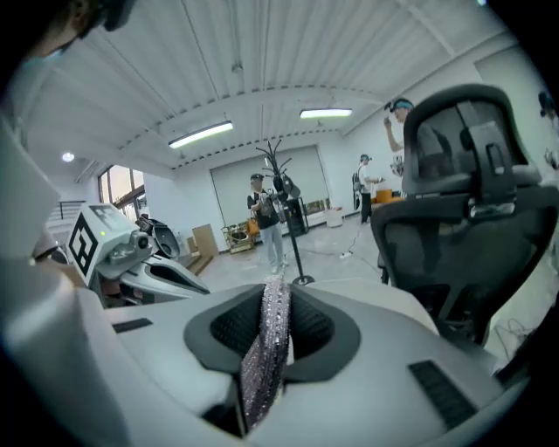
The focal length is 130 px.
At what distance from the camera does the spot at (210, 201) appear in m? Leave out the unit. 3.69
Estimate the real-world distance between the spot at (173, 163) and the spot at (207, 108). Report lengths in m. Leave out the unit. 2.41
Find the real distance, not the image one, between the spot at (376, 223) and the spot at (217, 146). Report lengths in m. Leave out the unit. 3.97
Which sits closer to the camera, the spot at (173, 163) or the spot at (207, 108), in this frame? spot at (207, 108)
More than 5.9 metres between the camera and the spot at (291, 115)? nope
